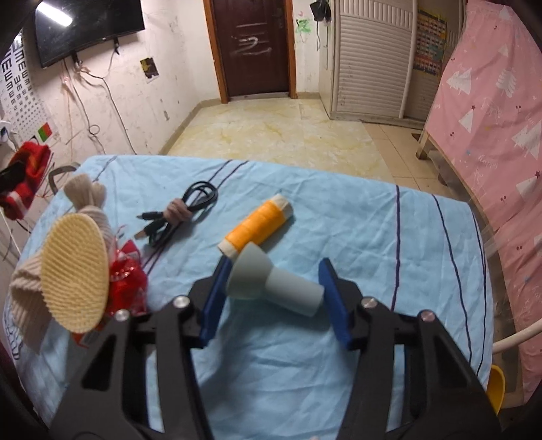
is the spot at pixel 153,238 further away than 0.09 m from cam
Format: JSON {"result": true}
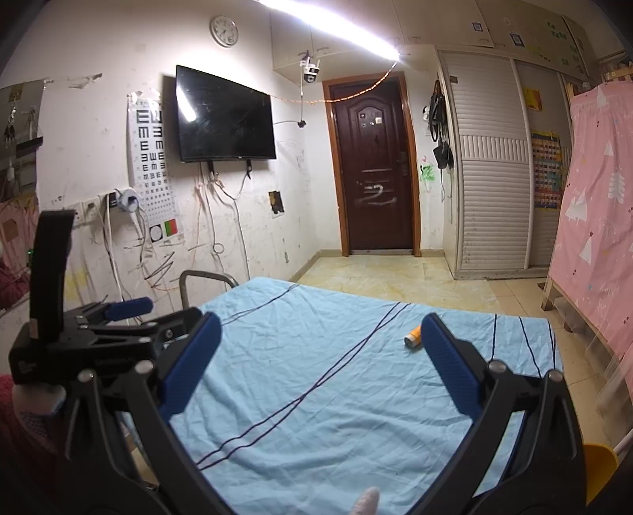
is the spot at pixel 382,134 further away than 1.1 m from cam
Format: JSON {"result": true}
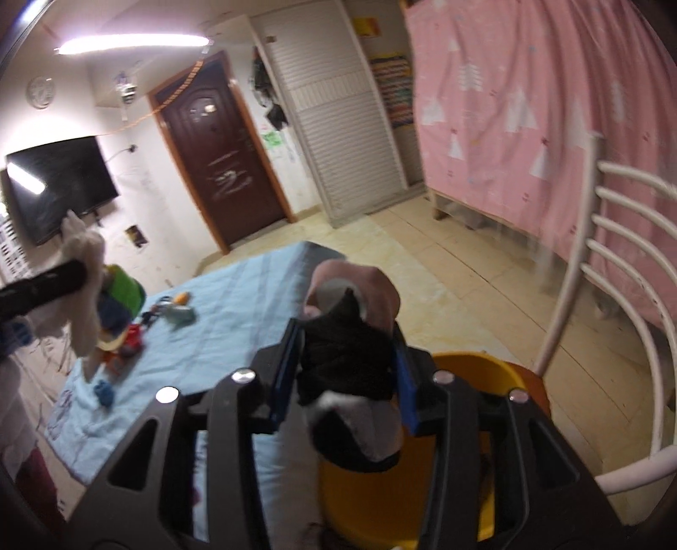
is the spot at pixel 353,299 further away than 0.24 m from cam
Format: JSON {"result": false}
